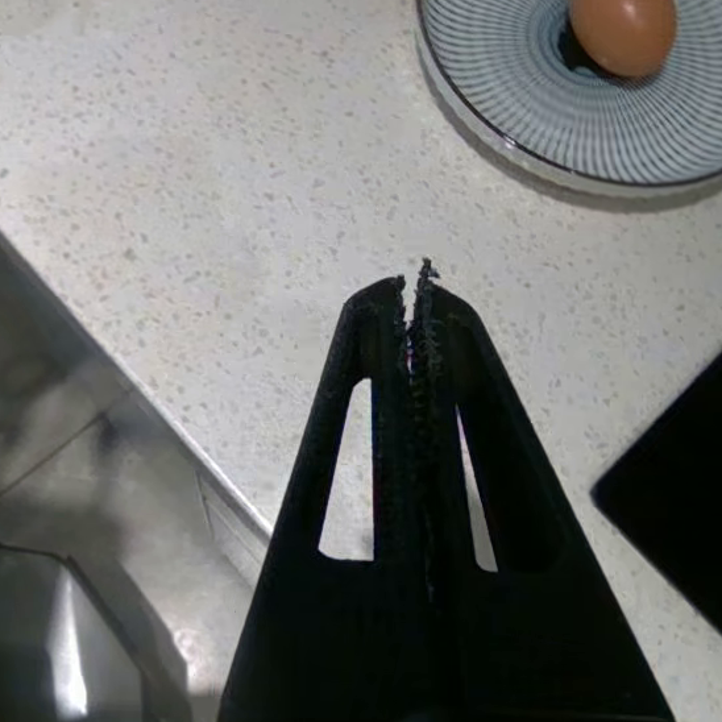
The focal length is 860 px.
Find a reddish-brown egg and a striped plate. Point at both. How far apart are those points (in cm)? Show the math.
Reddish-brown egg: at (621, 8), depth: about 36.0 cm
Striped plate: at (615, 136), depth: about 38.1 cm
Difference across the image: about 4.9 cm
Depth difference = 38.1 - 36.0 = 2.1 cm
Total distance = sqrt(difference across the image^2 + depth difference^2) = sqrt(4.9^2 + 2.1^2) = 5.3 cm
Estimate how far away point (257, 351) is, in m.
0.34
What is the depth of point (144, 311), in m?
0.34
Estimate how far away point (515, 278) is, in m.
0.36
